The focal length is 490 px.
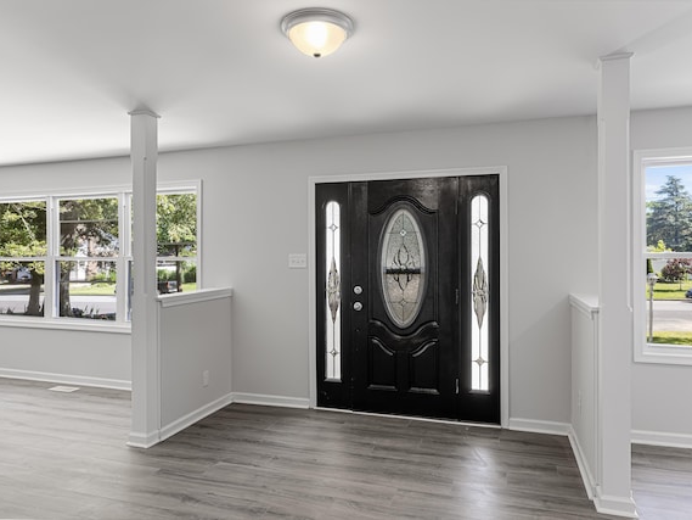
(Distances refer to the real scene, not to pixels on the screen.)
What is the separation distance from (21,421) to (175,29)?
3.50m

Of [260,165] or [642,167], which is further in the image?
[260,165]

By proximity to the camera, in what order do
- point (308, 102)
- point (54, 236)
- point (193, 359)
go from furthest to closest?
1. point (54, 236)
2. point (193, 359)
3. point (308, 102)

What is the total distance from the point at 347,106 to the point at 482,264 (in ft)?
5.44

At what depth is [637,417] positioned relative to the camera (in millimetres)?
3585

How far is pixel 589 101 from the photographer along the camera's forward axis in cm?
340

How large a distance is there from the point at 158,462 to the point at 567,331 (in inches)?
122

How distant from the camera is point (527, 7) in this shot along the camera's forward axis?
211 cm

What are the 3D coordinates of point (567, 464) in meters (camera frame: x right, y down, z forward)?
(1.45, 1.33, 3.19)

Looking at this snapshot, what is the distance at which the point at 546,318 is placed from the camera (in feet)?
12.6

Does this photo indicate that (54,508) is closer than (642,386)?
Yes

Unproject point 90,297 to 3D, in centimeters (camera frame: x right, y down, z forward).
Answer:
(-284, 42, 541)

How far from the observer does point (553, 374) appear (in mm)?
3807

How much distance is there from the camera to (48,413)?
423 centimetres

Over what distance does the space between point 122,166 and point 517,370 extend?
4353 mm

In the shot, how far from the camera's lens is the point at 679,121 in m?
3.55

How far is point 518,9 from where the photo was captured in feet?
6.96

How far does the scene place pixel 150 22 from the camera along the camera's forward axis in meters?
2.24

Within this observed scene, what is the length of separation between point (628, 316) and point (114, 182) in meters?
4.84

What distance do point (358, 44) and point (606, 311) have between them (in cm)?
191

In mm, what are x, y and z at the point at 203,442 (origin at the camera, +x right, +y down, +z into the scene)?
(-1048, 1342, 3588)

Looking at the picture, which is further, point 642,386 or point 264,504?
point 642,386

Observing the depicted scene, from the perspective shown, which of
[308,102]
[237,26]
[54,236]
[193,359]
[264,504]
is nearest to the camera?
[237,26]
